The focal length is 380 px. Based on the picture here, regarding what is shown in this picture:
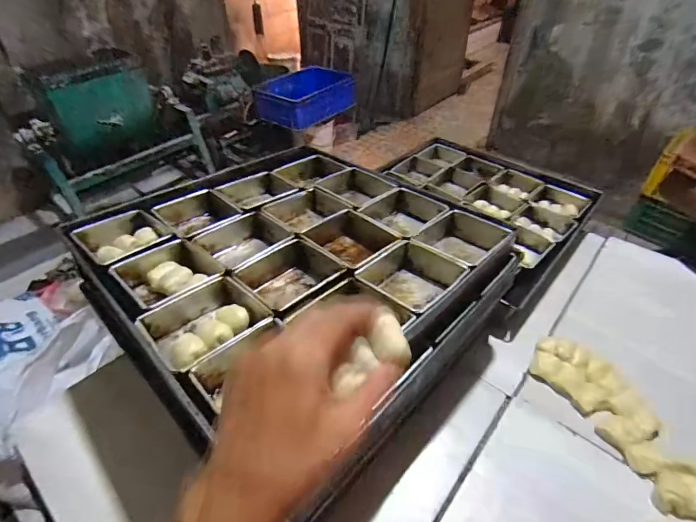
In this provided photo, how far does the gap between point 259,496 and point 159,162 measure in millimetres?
2680

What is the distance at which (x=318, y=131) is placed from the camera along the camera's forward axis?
104.70 inches

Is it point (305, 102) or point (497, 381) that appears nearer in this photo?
point (497, 381)

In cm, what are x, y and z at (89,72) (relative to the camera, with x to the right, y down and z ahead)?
(-132.9, -96.8, 197.7)

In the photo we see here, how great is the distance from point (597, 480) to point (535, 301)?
296 millimetres

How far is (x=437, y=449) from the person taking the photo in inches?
20.34

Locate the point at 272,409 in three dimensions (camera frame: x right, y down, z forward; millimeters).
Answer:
(-41, 80, 206)

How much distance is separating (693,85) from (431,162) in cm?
193.5

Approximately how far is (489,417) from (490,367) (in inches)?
3.26

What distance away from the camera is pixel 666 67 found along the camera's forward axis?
2025mm

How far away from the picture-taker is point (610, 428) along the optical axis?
52.7 cm

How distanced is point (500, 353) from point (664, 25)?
233.9cm

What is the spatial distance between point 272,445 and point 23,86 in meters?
2.57

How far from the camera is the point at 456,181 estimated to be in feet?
3.17

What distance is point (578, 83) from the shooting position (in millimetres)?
2273

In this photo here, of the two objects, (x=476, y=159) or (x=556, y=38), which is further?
(x=556, y=38)

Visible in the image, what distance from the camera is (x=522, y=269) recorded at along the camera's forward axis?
71.0cm

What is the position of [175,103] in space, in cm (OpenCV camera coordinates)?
(-105.9, -96.6, 236.4)

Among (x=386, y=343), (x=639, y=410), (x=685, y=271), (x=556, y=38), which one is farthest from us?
(x=556, y=38)

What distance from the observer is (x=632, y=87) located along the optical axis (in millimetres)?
2149

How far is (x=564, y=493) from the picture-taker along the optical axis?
46.3 centimetres

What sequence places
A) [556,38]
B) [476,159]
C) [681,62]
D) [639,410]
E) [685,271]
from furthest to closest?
[556,38], [681,62], [476,159], [685,271], [639,410]

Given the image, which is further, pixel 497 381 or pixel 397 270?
pixel 497 381
